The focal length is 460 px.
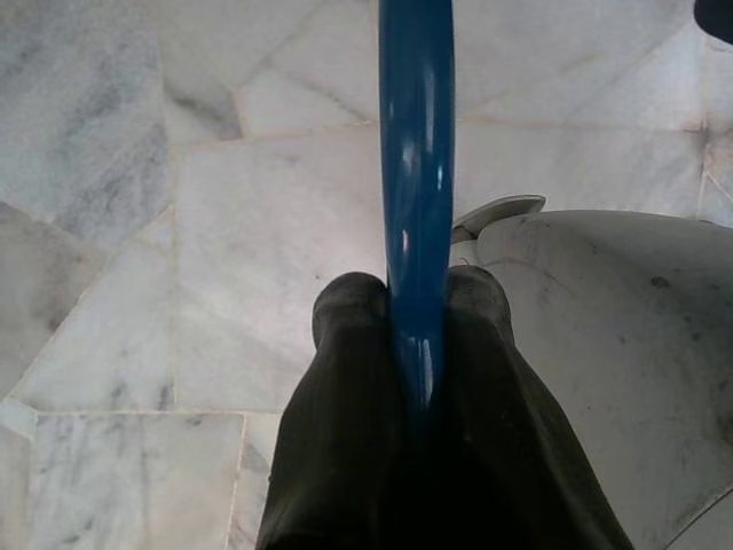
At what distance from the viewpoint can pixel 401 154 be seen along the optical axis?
2.72 inches

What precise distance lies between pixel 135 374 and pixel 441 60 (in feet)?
2.375

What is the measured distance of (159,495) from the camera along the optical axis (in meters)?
0.716

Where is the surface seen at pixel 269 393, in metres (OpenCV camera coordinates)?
(-0.141, 0.167, 0.666)

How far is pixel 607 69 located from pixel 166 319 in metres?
0.672

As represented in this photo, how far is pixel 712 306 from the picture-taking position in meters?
0.105

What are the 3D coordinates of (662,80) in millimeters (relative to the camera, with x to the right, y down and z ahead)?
(366, -245, 562)

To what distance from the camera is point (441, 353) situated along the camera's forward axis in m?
0.073

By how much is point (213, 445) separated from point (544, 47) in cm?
71.1

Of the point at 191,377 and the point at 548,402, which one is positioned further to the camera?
the point at 191,377

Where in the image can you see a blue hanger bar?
[415,172]

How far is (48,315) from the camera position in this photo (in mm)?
657

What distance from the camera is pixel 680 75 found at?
56.0 cm

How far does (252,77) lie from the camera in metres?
0.580

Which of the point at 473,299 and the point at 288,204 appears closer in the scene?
the point at 473,299

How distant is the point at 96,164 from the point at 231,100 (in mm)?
207

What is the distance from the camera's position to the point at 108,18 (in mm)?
584

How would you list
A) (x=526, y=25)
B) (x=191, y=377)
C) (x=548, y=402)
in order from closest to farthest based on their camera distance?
(x=548, y=402) < (x=526, y=25) < (x=191, y=377)
